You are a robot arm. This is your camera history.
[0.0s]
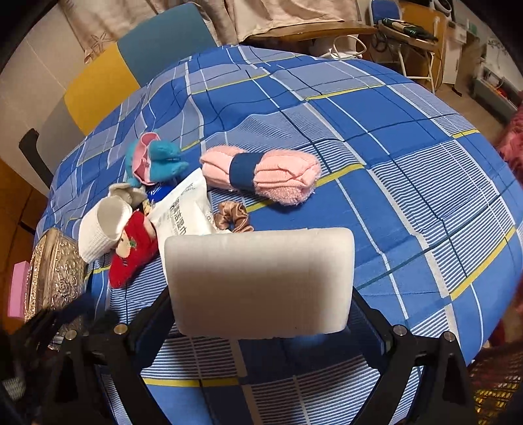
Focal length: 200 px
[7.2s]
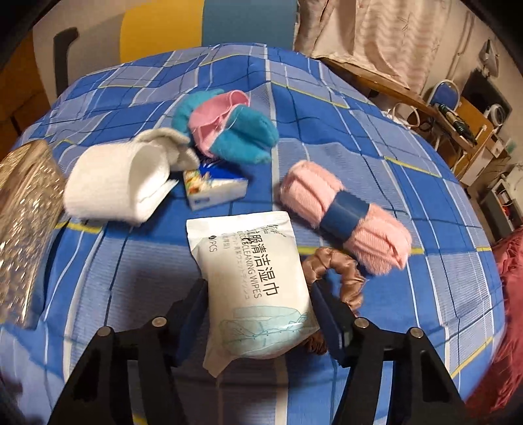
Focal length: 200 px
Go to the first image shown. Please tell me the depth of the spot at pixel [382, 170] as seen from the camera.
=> Roughly 17.1cm
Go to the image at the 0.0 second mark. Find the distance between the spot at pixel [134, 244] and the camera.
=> Roughly 18.2cm
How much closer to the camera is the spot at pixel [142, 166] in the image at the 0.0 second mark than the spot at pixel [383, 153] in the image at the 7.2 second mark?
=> 5.5cm
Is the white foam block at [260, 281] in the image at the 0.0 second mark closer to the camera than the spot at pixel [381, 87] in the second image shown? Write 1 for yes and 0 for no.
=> 1
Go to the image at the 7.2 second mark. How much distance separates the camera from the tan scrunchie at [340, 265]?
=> Roughly 12.6cm
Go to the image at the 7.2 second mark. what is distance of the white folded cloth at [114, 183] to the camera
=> Roughly 10.2cm
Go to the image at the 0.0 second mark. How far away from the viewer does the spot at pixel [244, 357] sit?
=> Roughly 13.4cm
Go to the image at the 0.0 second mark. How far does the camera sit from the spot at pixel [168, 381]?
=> Roughly 13.5cm
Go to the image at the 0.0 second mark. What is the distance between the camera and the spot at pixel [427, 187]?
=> Roughly 14.9cm
